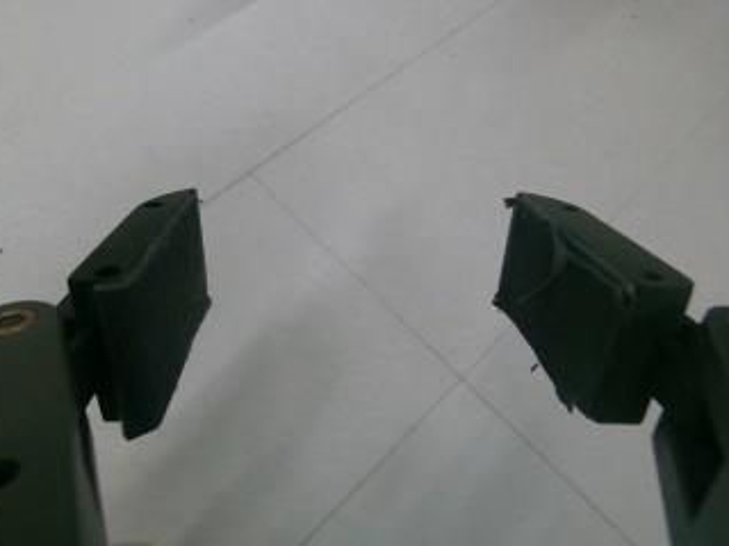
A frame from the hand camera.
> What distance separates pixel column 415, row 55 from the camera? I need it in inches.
7.6 in
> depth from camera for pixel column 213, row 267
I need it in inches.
5.8 in
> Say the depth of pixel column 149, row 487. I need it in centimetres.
11.8 cm
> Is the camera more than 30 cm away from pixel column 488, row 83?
no
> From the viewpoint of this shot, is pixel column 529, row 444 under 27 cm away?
yes
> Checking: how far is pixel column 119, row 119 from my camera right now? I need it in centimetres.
16.6 cm
